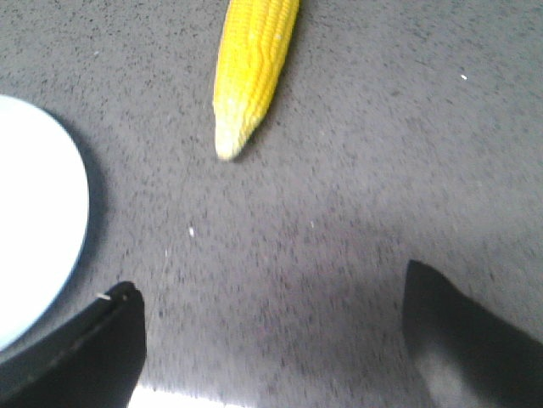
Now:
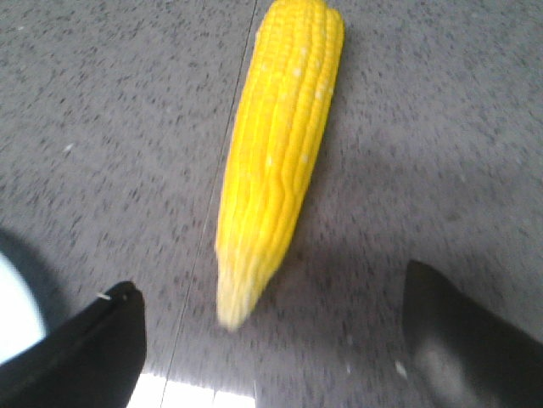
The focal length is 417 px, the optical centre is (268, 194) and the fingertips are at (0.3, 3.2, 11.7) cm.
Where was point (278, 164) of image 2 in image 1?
[258, 36]
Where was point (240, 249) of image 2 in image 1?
[231, 98]
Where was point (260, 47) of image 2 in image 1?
out of view
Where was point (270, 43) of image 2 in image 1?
out of view
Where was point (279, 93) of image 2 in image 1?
out of view
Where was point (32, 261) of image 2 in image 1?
[71, 129]
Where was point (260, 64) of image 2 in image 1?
out of view
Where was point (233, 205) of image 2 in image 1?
[226, 66]
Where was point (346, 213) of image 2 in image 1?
[314, 93]
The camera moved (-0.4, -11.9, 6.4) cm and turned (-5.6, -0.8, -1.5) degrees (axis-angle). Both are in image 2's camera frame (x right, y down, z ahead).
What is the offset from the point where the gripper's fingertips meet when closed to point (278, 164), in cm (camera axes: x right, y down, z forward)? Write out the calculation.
In image 1: (258, 36)
Lens distortion: small
With the camera's turn undone = (258, 36) rotated by (5.6, 0.8, 1.5) degrees = (268, -13)
Parallax in y = -13 - 164 = -177 px
Pixels from centre = -13 - 194 = -207 px
Depth = (focal length * move down - pixels from centre * move ahead) / parallax = (417 * (-11.9) - (-207) * 6.4) / (-177) = (-4962.3 - (-1324.8)) / (-177) = -3637.5 / (-177) = 20.6 cm
Right of the camera = (x - centre x) * depth / focal length = (278 - 268) * 20.6 / 417 = 0.5 cm
Down from the camera = (y - centre y) * depth / focal length = (164 - 194) * 20.6 / 417 = -1.5 cm
From the fingertips = (right, down, depth) - fingertips = (0.5, -1.5, 20.6) - (0.3, 3.2, 11.7) = (0.2, -4.7, 8.9) cm
Between the fingers? no
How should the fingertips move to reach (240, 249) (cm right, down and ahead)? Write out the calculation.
In image 1: (231, 98)
Lens distortion: small
With the camera's turn undone = (231, 98) rotated by (5.6, 0.8, 1.5) degrees = (239, 53)
Parallax in y = 53 - 249 = -196 px
Pixels from centre = 53 - 194 = -141 px
Depth = (focal length * move down - pixels from centre * move ahead) / parallax = (417 * (-11.9) - (-141) * 6.4) / (-196) = (-4962.3 - (-902.4)) / (-196) = -4059.9 / (-196) = 20.7 cm
Right of the camera = (x - centre x) * depth / focal length = (240 - 268) * 20.7 / 417 = -1.4 cm
Down from the camera = (y - centre y) * depth / focal length = (249 - 194) * 20.7 / 417 = 2.7 cm
From the fingertips = (right, down, depth) - fingertips = (-1.4, 2.7, 20.7) - (0.3, 3.2, 11.7) = (-1.7, -0.5, 9.0) cm
Between the fingers? no
